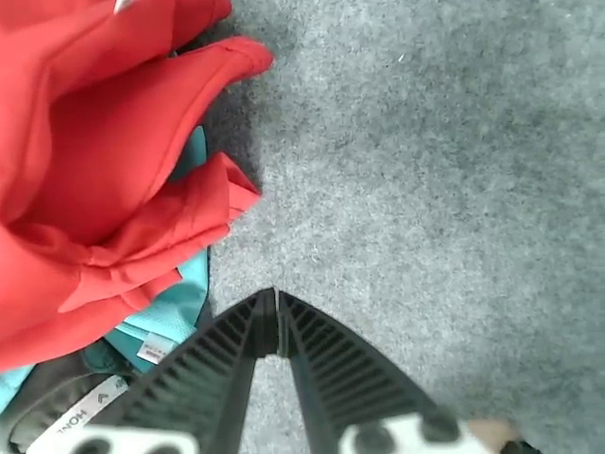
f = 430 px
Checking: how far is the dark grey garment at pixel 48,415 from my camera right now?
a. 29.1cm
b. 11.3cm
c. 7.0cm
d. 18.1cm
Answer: d
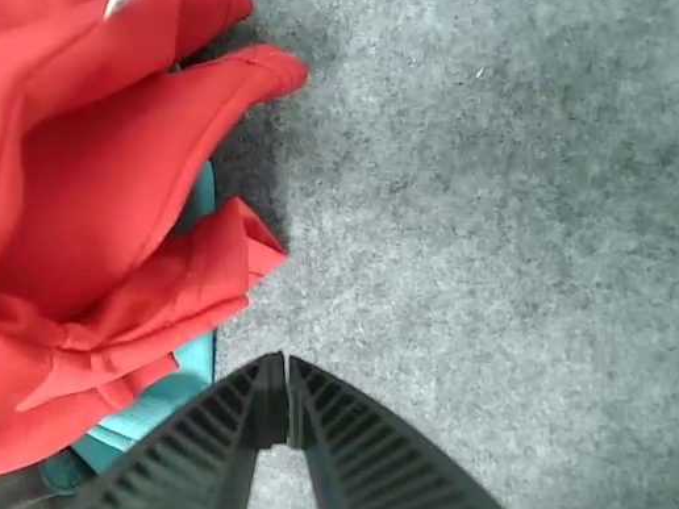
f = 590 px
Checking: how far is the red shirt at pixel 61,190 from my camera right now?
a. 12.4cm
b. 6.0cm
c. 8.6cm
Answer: a
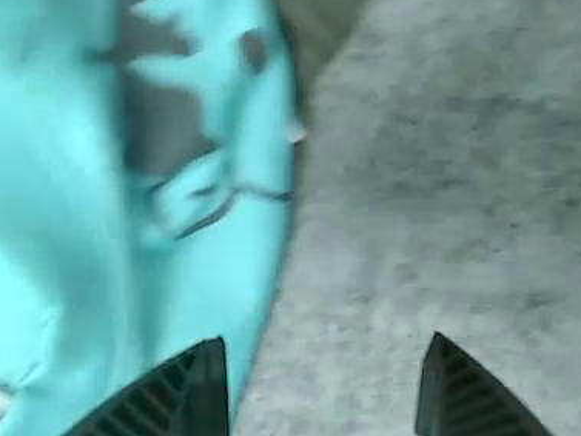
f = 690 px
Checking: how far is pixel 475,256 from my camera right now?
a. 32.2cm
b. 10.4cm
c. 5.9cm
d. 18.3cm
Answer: d
